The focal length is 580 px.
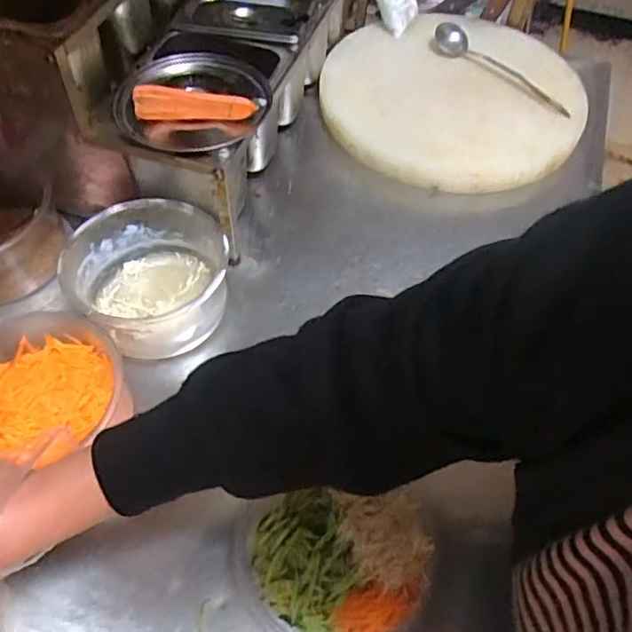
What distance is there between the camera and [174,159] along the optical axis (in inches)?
24.95

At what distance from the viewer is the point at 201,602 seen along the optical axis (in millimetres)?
517

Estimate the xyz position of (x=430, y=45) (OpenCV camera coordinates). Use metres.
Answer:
(0.195, -0.461, 0.981)

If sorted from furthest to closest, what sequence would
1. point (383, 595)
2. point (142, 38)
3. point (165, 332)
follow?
1. point (142, 38)
2. point (165, 332)
3. point (383, 595)

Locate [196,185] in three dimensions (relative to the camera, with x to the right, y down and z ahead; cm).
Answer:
(-14.5, -15.8, 70.0)

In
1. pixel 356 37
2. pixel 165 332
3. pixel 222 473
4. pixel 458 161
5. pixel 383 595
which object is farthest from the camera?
pixel 356 37

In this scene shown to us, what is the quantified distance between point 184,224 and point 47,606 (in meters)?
0.421

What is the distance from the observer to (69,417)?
554mm

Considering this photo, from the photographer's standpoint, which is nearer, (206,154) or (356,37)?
(206,154)

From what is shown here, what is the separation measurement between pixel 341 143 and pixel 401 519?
592 millimetres

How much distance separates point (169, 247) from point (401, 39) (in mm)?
566

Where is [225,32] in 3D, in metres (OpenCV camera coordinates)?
(-0.118, -0.369, 0.749)

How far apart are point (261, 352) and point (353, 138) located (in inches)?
22.06

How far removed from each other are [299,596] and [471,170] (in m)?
0.620

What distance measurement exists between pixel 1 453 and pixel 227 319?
275mm

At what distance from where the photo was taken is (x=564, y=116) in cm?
87.8

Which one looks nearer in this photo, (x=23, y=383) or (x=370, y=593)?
(x=370, y=593)

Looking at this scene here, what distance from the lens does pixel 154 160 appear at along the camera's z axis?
64.5 cm

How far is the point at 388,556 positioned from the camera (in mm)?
474

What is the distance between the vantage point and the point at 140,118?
63.4cm

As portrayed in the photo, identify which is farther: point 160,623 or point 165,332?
point 165,332

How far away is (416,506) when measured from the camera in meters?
0.503

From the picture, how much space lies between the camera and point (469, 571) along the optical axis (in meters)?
0.539
